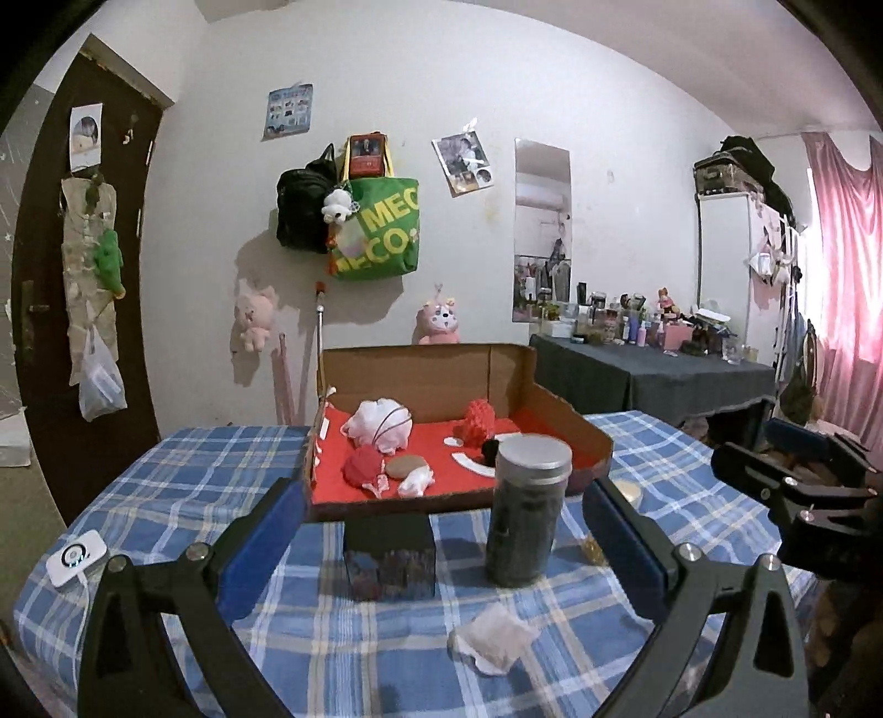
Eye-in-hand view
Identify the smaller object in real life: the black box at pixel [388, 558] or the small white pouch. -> small white pouch
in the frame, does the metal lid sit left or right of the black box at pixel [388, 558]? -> right
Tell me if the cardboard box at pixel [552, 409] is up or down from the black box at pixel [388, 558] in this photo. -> up
